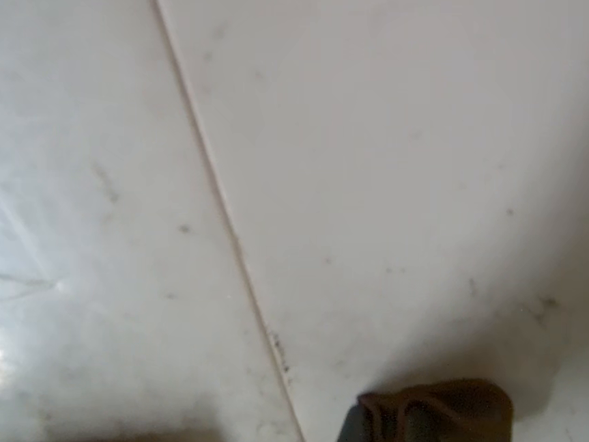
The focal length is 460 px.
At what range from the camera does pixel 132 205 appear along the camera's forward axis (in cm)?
7.4

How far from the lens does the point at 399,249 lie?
0.076m

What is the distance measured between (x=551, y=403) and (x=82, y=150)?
9.5cm

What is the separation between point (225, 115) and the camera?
64 mm

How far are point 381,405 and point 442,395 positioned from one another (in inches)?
0.48

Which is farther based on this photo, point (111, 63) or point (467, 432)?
point (467, 432)

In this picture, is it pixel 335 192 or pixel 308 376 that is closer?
pixel 335 192

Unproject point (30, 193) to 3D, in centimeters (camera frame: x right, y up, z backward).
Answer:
(-3.7, 0.4, -7.4)

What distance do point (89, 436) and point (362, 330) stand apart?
0.203 feet

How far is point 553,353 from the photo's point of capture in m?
0.084

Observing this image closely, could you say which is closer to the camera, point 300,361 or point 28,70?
point 28,70

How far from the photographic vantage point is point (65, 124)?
6.6cm

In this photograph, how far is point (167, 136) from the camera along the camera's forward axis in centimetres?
6.7

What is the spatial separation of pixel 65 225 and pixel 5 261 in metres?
0.012

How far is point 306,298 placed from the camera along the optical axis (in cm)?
8.4

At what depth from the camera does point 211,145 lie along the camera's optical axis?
0.067 m

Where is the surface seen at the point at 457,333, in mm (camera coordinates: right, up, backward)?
(31, -19, -85)

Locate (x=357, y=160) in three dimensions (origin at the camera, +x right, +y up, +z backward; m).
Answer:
(0.010, 0.008, -0.067)

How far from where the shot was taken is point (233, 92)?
0.062 metres

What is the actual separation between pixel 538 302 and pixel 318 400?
4.7cm
